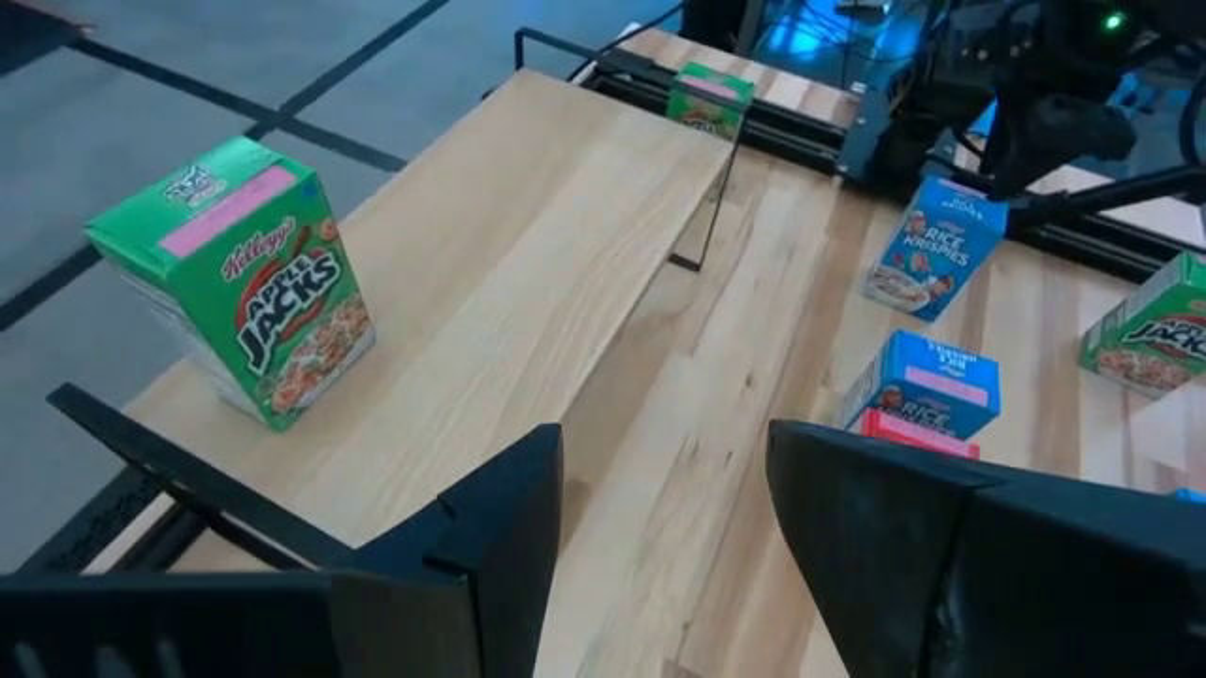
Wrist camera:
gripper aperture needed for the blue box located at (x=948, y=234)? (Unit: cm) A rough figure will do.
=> 8
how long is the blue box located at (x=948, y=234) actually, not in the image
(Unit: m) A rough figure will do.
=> 0.13
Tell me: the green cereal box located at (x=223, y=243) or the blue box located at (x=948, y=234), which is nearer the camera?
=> green cereal box
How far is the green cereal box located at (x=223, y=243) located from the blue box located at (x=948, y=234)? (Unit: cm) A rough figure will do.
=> 54
